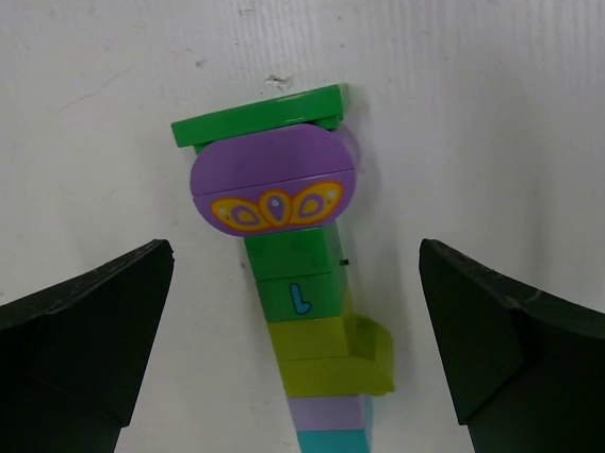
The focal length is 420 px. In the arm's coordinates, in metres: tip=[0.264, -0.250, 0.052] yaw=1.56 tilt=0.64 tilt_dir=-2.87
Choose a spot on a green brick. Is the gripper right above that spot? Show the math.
Green brick: at (307, 251)
Where the gripper would land: (297, 241)
Offset right in the image ≈ 0.003 m
Offset up in the image ≈ -0.004 m
Image right, in the arm's axes = (cos(yaw), sin(yaw)) = (cos(1.56), sin(1.56)) = (0.011, 1.000)
Image up, in the arm's axes = (-sin(yaw), cos(yaw)) = (-1.000, 0.011)
Move = offset right · image right + offset up · image up = 0.003 · (0.011, 1.000) + (-0.004) · (-1.000, 0.011) = (0.004, 0.003) m
Target = tip + move = (0.264, -0.250) + (0.004, 0.003) = (0.268, -0.247) m
Length of the move = √(0.004² + 0.003²) = 0.005 m
Lined up (within 0.02 m)? 0.005 < 0.02, so yes
